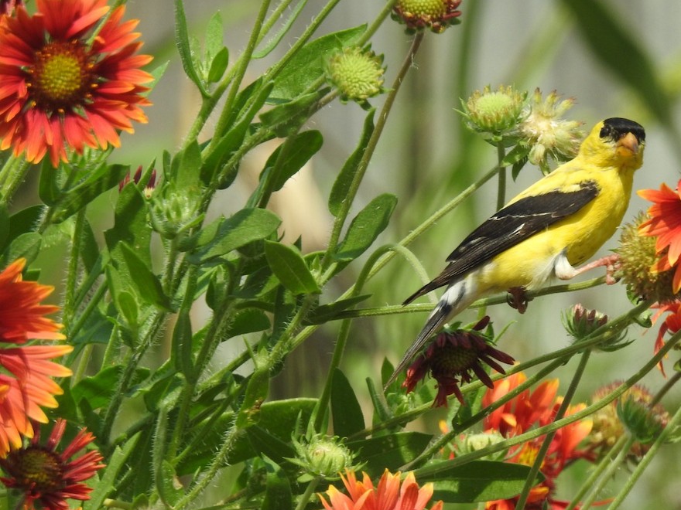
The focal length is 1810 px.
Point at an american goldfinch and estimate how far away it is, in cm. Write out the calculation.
Position in the image: (542, 229)
Edges: (387, 382), (644, 141)
Apparent size = √((644 - 387)² + (382 - 141)²) = 352 px
Actual size ≈ 13.2 cm
Depth = focal length · actual size / apparent size = 1810 · 13.2 / 352 = 67.9 cm
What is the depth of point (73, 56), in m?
0.494
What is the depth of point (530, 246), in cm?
67.6
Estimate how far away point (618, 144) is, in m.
0.721
